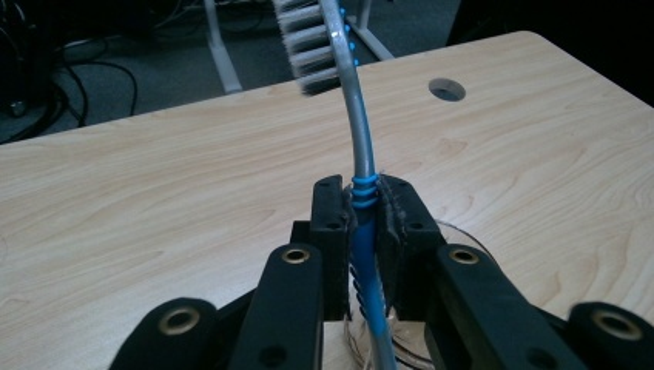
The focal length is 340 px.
<question>So how far away from us is the blue toothbrush in this picture in centimetres?</question>
<answer>I'd say 9.8 centimetres.</answer>
